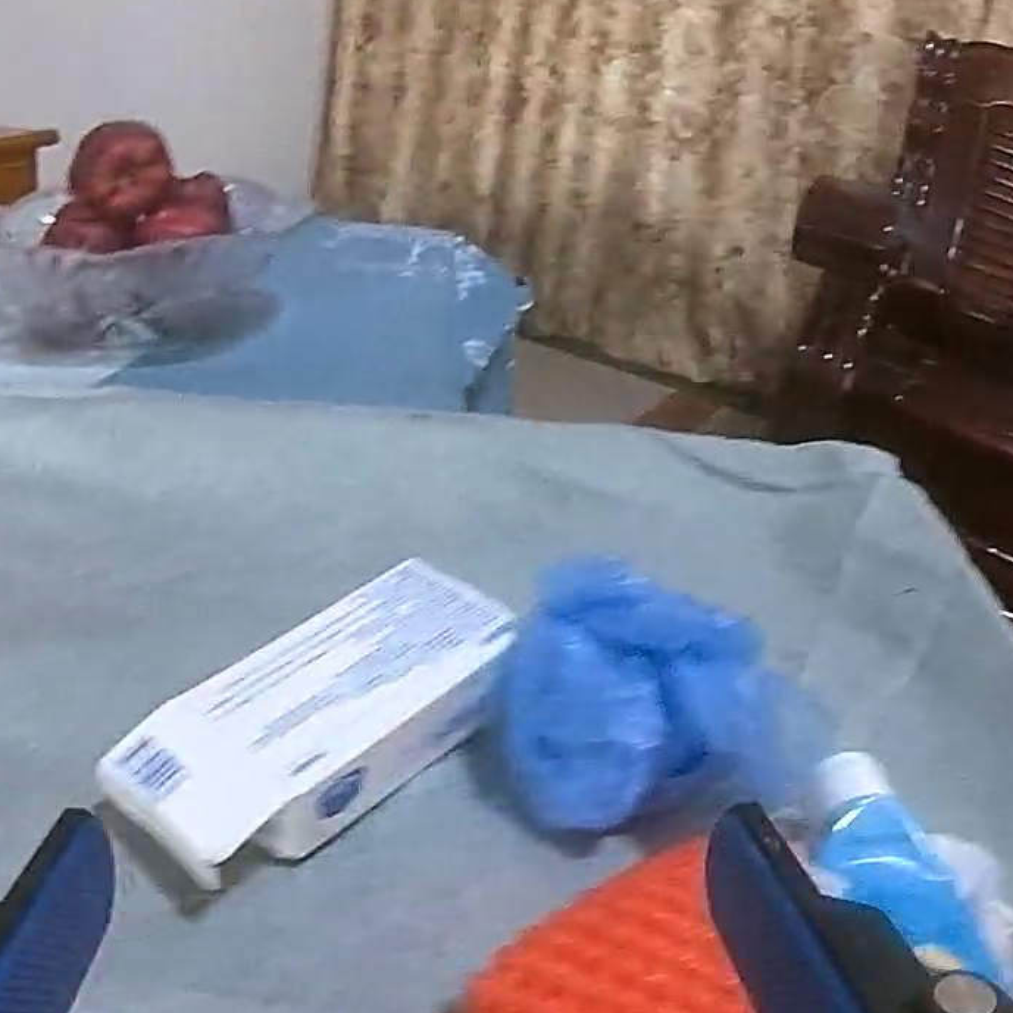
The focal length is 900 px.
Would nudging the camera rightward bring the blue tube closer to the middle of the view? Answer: yes
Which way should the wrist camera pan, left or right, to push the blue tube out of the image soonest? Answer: left
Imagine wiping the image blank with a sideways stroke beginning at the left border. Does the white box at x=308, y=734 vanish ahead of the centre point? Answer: yes
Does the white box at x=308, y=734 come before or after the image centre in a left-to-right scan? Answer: before
